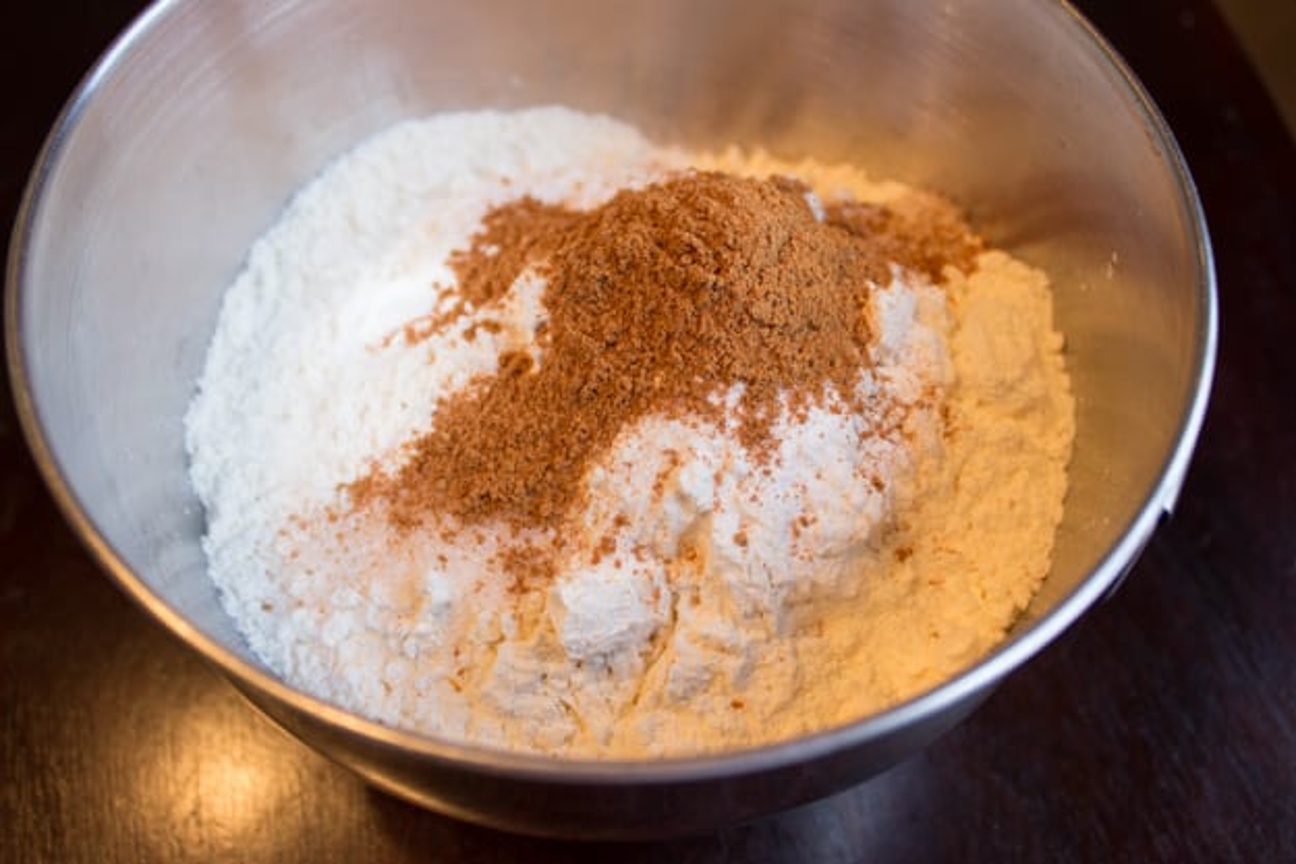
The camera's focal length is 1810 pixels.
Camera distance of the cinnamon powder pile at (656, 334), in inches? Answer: It's 12.9 inches away.
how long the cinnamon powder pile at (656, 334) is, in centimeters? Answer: around 12.0 centimeters
